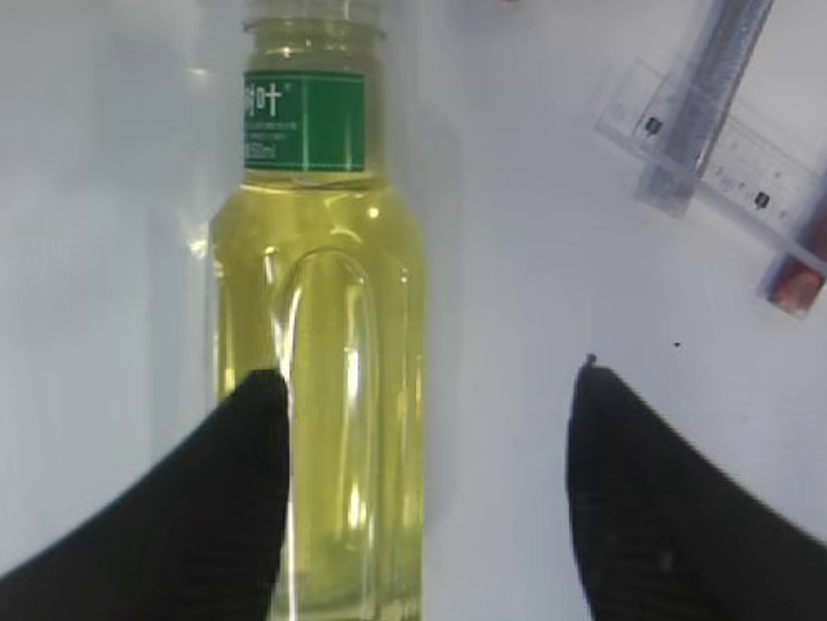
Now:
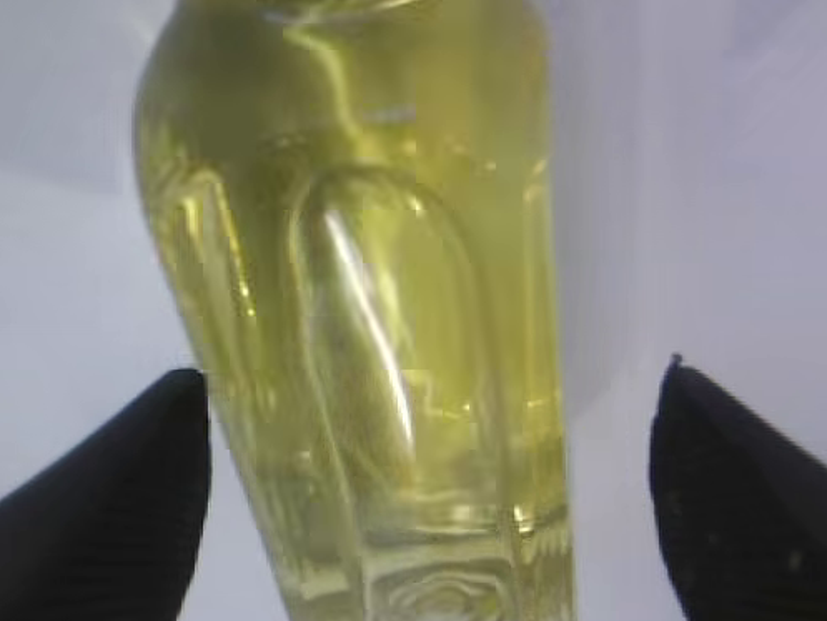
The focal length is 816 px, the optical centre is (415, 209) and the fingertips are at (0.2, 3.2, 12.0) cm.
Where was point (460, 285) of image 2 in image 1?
[372, 341]
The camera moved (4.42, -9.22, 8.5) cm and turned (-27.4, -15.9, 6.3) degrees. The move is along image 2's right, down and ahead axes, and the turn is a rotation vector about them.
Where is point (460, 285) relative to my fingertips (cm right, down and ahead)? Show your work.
Same point in image 1: (372, 341)
Lens distortion: small
Corrected for the turn = (372, 341) rotated by (27.4, 15.9, -6.3) degrees = (602, -72)
Parallax in y = -72 - 285 = -357 px
Pixels from centre = -72 - 209 = -281 px
Depth = (focal length * move down - pixels from centre * move ahead) / parallax = (816 * (-9.22) - (-281) * 8.5) / (-357) = (-7523.52 - (-2388.5)) / (-357) = -5135.02 / (-357) = 14.4 cm
Right of the camera = (x - centre x) * depth / focal length = (460 - 415) * 14.4 / 816 = 0.8 cm
Down from the camera = (y - centre y) * depth / focal length = (285 - 209) * 14.4 / 816 = 1.3 cm
From the fingertips = (right, down, depth) - fingertips = (0.8, 1.3, 14.4) - (0.2, 3.2, 12.0) = (0.6, -1.9, 2.4) cm
Is that point where the fingertips would close? no
